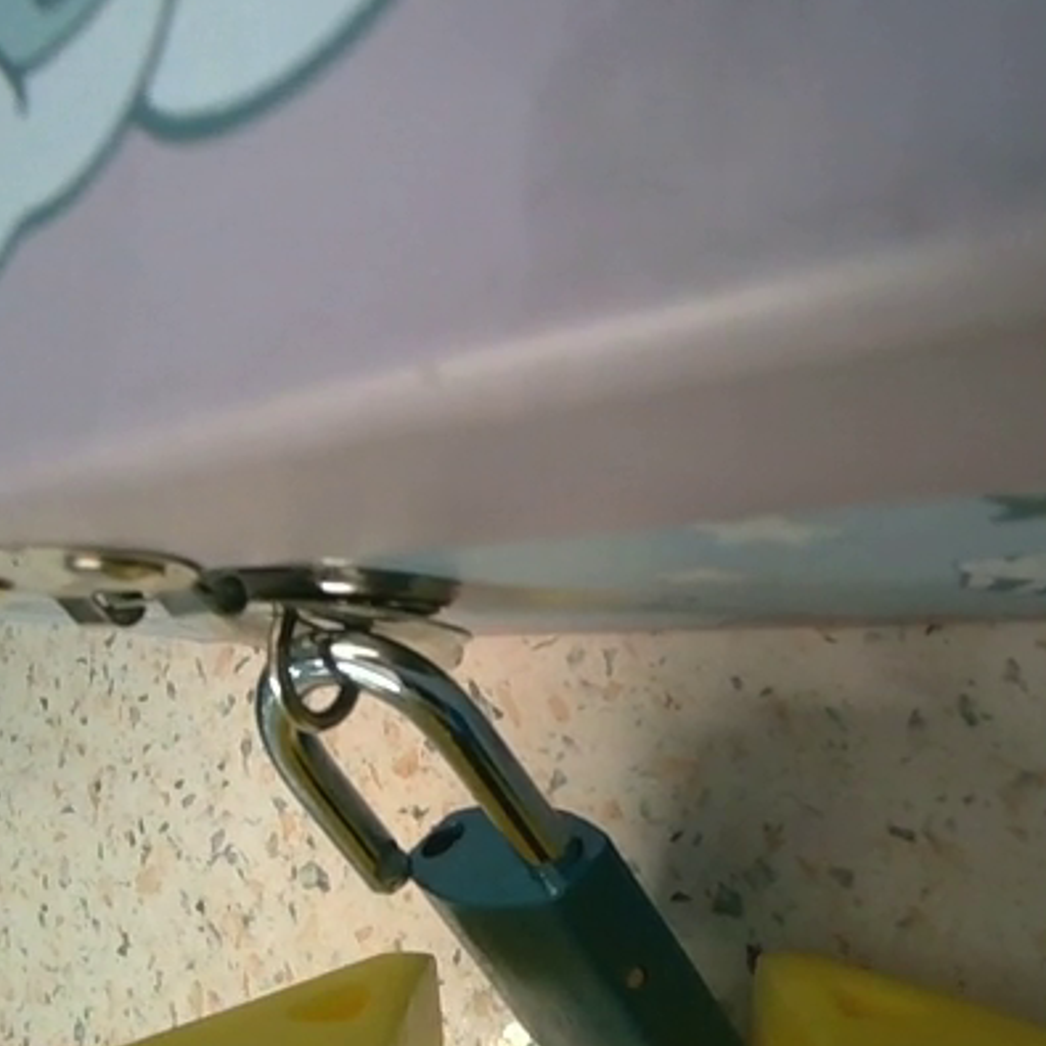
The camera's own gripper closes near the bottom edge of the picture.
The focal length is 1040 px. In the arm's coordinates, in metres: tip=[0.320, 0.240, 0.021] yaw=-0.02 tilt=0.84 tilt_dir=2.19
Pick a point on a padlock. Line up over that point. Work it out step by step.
Padlock: at (549, 933)
Spot straight below the gripper: (596, 1004)
Error right in the image ≈ 0.006 m (measured in the arm's xy plane; from this camera angle, the point appears left of the landing spot)
Error up in the image ≈ 0.008 m
Image right, in the arm's axes = (cos(yaw), sin(yaw)) = (cos(-0.02), sin(-0.02)) = (1.000, -0.020)
Image up, in the arm's axes = (-sin(yaw), cos(yaw)) = (0.020, 1.000)
Move = error right · image right + error up · image up = 0.006 · (1.000, -0.020) + 0.008 · (0.020, 1.000) = (0.006, 0.008) m
Target = tip + move = (0.320, 0.240) + (0.006, 0.008) = (0.326, 0.248) m
Distance to move = √(0.006² + 0.008²) = 0.010 m
Already lined up (within 0.02 m)? 0.010 < 0.02, so yes
